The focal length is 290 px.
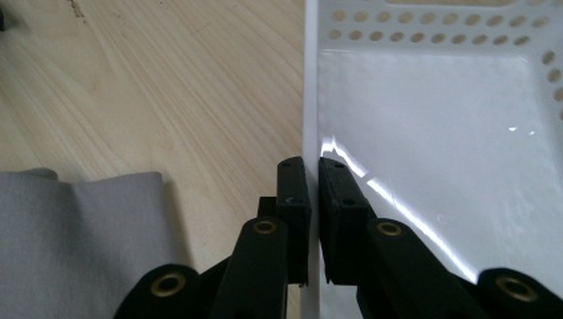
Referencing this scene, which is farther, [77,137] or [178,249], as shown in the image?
[77,137]

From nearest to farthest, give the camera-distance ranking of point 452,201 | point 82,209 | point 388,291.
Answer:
1. point 388,291
2. point 82,209
3. point 452,201

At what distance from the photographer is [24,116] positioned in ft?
0.641

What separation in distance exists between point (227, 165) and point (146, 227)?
0.058 metres

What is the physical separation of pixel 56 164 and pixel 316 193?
0.180 m

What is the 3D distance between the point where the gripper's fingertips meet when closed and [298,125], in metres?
0.085

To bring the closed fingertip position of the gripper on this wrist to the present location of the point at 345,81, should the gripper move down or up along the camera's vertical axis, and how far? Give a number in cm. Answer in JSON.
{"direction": "up", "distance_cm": 6.2}

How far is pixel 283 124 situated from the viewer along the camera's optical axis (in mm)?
192

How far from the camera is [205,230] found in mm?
169

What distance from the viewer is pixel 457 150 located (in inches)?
7.49

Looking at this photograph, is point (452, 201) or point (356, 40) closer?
point (452, 201)

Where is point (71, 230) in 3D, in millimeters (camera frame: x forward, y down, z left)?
(146, 36, 107)

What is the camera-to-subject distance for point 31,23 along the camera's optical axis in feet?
0.729

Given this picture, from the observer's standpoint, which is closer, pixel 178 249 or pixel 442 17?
pixel 178 249

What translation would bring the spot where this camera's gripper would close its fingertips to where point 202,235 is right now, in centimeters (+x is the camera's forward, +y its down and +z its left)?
(5.5, 3.8, 5.5)

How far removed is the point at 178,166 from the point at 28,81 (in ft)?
0.434

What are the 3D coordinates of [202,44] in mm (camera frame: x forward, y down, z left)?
(215, -86, 59)

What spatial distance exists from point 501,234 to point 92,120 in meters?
0.271

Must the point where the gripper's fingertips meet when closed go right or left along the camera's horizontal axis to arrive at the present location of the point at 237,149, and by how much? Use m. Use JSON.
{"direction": "left", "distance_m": 0.037}

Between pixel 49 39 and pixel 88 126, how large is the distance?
86 mm

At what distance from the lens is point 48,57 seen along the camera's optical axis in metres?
0.211

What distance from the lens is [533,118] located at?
197 mm

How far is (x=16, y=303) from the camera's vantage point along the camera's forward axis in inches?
4.92

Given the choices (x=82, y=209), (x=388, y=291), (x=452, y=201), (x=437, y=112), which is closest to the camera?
(x=388, y=291)

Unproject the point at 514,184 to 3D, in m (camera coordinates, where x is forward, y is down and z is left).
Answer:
(0.183, 0.016, -0.149)

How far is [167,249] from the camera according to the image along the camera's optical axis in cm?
15.3

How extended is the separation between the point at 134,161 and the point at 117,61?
0.268ft
